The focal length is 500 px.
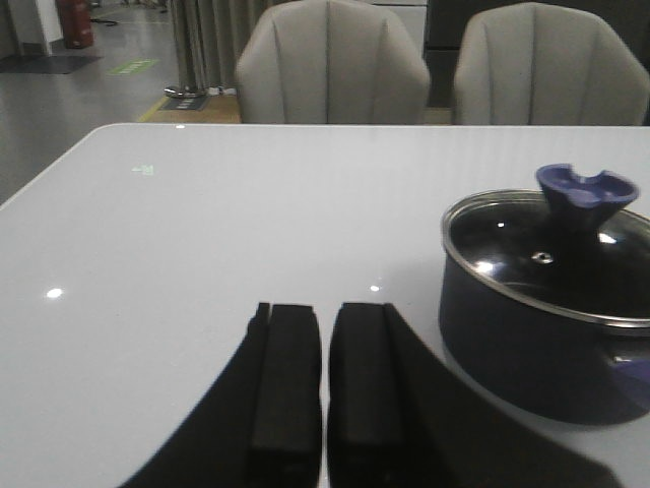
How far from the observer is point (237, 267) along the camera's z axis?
1.518 feet

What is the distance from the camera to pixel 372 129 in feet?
2.735

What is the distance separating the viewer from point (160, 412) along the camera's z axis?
0.317 meters

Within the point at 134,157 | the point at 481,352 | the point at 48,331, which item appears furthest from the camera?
the point at 134,157

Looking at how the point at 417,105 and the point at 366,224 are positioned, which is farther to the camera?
the point at 417,105

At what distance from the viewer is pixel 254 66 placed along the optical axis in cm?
112.2

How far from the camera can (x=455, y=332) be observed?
345mm

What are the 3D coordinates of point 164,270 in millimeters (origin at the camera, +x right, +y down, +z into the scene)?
(-148, 45, 456)

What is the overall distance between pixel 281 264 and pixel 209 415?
0.396 meters

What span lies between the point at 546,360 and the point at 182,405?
0.740 feet

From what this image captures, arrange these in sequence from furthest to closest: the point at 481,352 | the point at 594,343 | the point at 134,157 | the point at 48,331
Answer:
the point at 134,157, the point at 48,331, the point at 481,352, the point at 594,343

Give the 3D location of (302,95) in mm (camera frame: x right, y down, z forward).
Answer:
(-58, -308, 1217)

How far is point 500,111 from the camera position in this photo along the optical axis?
4.038ft

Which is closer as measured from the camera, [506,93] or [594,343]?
[594,343]

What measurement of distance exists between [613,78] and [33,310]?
124.4 centimetres

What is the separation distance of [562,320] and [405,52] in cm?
99.8

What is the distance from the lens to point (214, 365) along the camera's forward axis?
353mm

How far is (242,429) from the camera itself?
0.071 meters

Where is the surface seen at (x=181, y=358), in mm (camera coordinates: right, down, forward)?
(-104, 98, 359)

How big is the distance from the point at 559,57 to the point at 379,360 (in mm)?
1311

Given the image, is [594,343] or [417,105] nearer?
[594,343]

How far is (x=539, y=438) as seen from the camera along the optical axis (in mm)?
70

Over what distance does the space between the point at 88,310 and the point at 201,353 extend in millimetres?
110
